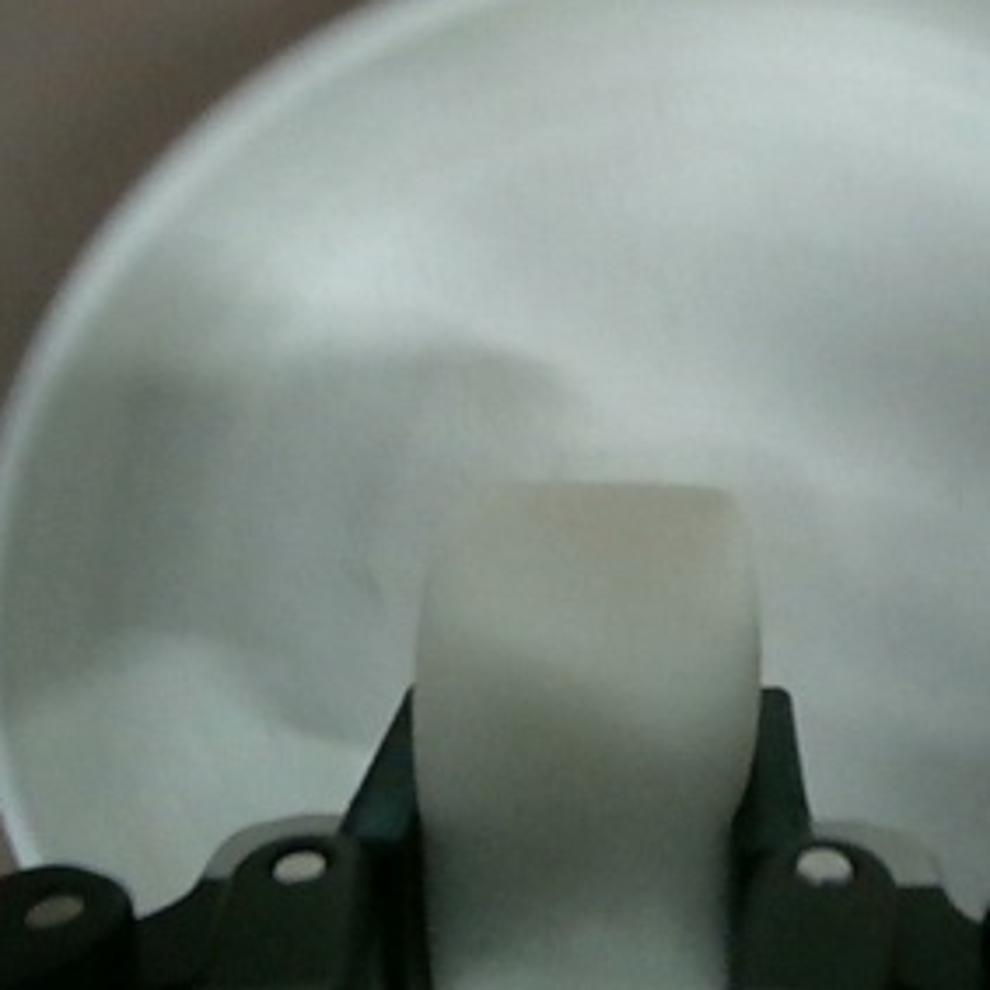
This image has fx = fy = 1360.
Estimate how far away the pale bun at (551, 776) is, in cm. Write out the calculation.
True span ≈ 3.1 cm
Edges: (418, 776), (746, 776)
Apparent span = 746 - 418 = 328 px
Distance from the camera = focal length · true span / apparent span = 1360 · 3.1 / 328 = 12.9 cm
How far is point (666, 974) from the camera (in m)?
0.13
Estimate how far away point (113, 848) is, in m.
0.18
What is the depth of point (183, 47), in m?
0.17
